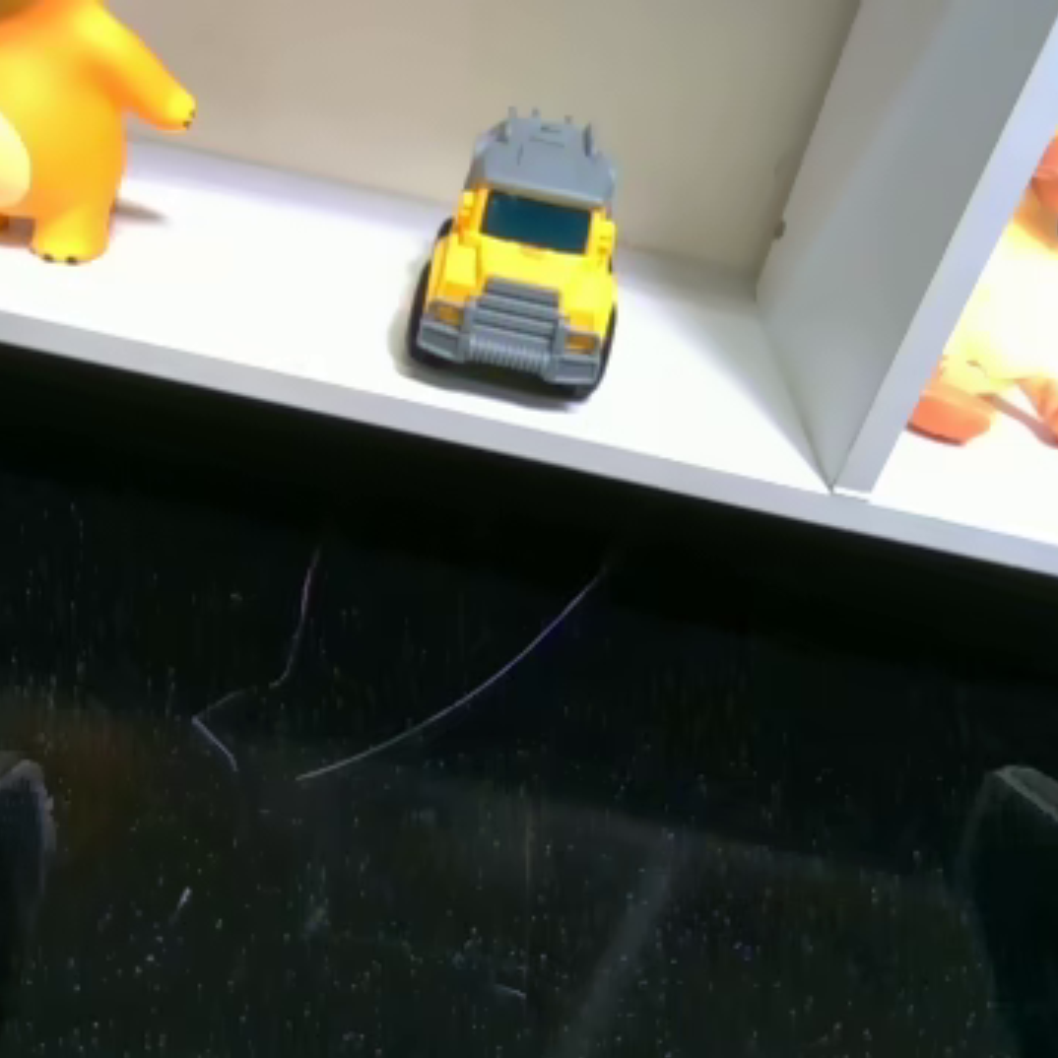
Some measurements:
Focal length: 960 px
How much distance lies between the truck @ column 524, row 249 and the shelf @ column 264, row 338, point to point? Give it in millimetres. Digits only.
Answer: 85
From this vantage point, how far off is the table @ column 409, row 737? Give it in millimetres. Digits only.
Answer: 301
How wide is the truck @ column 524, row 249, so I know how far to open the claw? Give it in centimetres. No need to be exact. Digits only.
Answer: 5
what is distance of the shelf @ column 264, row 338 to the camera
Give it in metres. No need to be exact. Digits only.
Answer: 0.30
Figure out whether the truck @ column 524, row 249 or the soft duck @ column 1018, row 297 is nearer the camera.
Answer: truck
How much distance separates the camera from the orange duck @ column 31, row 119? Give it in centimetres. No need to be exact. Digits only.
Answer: 29
